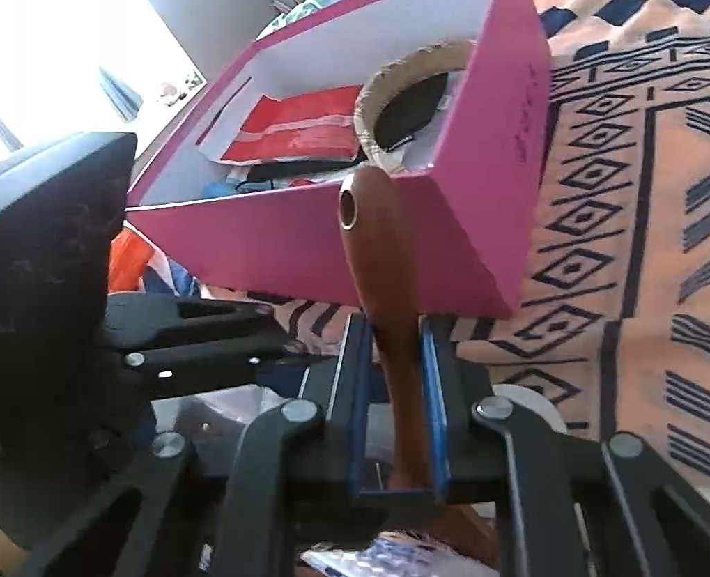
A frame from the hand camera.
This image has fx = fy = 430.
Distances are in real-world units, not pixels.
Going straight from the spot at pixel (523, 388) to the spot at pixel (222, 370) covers 123 mm.
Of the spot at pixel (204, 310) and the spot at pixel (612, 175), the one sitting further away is the spot at pixel (612, 175).
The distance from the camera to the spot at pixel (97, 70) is 1972 mm.
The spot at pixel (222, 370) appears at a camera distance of 154 mm.
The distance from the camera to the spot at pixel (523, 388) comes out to 174 mm.
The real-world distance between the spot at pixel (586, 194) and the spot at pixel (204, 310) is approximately 209 mm.
